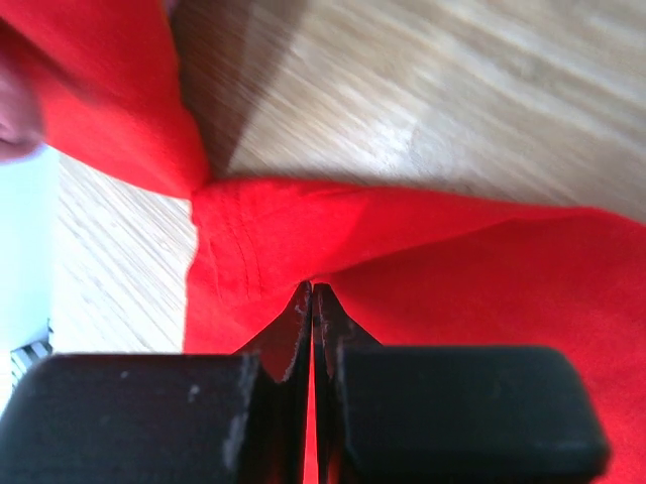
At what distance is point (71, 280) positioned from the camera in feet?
1.029

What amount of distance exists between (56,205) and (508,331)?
0.313 metres

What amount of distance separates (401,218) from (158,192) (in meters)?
0.111

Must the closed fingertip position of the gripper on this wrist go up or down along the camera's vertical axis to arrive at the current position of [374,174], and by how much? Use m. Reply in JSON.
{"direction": "up", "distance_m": 0.042}

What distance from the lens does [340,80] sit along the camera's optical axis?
0.442ft

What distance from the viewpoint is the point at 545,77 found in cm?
10.2

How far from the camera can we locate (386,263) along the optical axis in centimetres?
14.0

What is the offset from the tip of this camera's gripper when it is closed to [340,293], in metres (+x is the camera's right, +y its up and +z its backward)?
(0.010, -0.001, -0.004)

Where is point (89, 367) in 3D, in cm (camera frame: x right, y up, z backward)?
(-2.0, -1.0, -3.3)

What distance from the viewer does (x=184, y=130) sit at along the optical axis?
0.441ft

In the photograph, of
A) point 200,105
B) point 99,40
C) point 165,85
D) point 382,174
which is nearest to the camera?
point 99,40

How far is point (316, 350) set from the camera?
0.289 feet

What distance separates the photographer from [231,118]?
0.552ft

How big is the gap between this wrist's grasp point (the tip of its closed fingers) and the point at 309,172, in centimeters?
4.6

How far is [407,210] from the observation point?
0.420 feet

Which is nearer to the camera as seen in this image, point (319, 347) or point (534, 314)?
point (319, 347)

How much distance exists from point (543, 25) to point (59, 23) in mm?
111

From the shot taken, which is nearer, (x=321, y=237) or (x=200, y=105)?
(x=321, y=237)

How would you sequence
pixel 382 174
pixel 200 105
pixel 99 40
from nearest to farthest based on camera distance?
pixel 99 40, pixel 382 174, pixel 200 105

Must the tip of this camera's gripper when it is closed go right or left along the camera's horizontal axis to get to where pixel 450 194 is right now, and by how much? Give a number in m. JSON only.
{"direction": "right", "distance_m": 0.043}

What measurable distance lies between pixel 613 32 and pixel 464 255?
0.067 m

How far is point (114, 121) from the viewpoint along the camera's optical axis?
0.115 meters

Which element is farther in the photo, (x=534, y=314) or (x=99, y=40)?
(x=534, y=314)

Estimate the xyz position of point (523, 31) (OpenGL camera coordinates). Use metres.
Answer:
(0.052, 0.055, -0.102)

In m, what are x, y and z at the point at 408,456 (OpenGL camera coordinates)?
(0.006, -0.016, -0.029)

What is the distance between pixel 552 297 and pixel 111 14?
13.2 centimetres

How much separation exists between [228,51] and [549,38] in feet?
0.381
